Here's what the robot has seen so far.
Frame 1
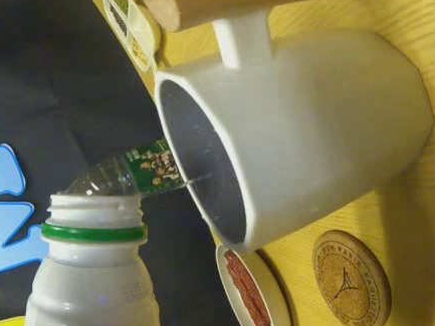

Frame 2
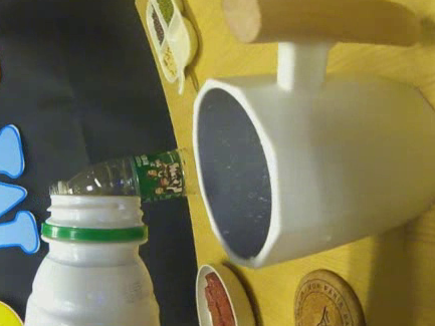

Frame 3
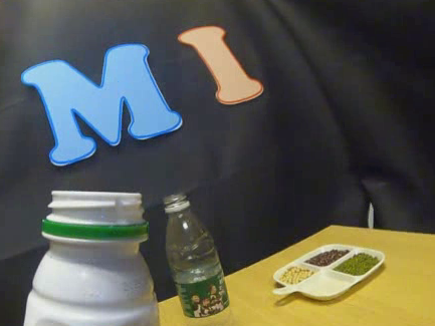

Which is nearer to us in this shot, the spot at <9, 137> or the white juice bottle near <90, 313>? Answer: The white juice bottle near <90, 313> is the nearer one.
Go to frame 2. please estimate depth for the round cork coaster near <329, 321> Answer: I'd estimate 19.2 cm.
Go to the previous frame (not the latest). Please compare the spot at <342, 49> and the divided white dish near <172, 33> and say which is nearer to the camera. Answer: The spot at <342, 49> is in front.
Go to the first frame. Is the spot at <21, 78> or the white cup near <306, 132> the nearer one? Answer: That would be the white cup near <306, 132>.
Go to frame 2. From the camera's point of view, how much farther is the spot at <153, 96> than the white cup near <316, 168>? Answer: Something like 70.3 cm.
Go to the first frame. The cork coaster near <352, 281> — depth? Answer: 19.7 cm, roughly.
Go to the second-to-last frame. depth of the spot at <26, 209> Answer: Roughly 66.5 cm.
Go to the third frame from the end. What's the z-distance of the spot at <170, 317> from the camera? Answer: Roughly 68.2 cm from the viewpoint.
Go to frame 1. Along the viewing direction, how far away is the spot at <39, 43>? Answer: It's roughly 75.5 cm from the lens.
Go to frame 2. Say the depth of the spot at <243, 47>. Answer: 28.1 cm from the camera.
